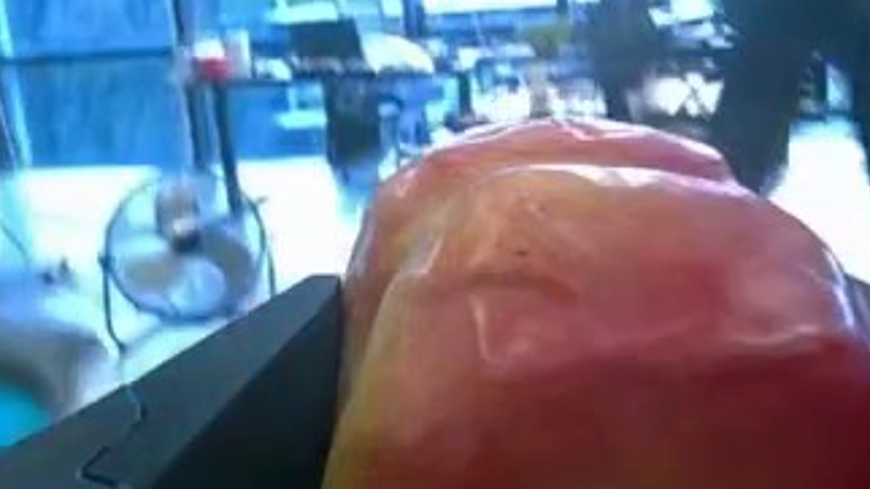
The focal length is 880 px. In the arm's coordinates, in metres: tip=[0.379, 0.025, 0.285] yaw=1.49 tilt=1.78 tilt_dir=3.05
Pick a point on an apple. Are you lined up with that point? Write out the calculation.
Apple: pixel (609, 376)
Going straight down, the gripper lands at: (594, 315)
Error right in the image ≈ -0.001 m
Error up in the image ≈ -0.035 m
Image right, in the arm's axes = (cos(yaw), sin(yaw)) = (cos(1.49), sin(1.49)) = (0.081, 0.997)
Image up, in the arm's axes = (-sin(yaw), cos(yaw)) = (-0.997, 0.081)
Move = error right × image right + error up × image up = -0.001 × (0.081, 0.997) + (-0.035) × (-0.997, 0.081) = (0.035, -0.004) m
Target = tip + move = (0.379, 0.025) + (0.035, -0.004) = (0.414, 0.021) m
Length of the move = √(0.035² + (-0.004)²) = 0.035 m
Lined up (within 0.02 m)? 0.035 ≥ 0.02, so no
